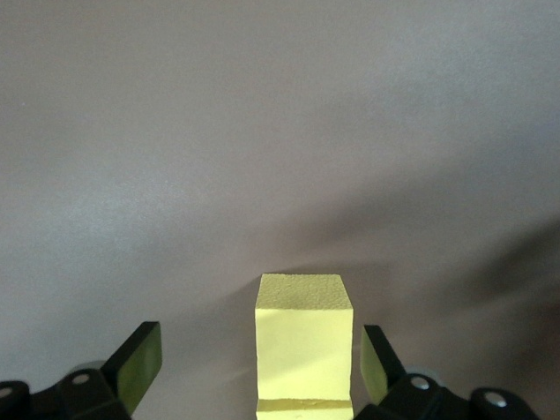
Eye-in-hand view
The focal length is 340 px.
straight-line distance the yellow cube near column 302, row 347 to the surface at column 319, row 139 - 5.6 in
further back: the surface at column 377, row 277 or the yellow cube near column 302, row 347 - the surface at column 377, row 277
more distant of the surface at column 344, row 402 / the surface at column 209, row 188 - the surface at column 209, row 188
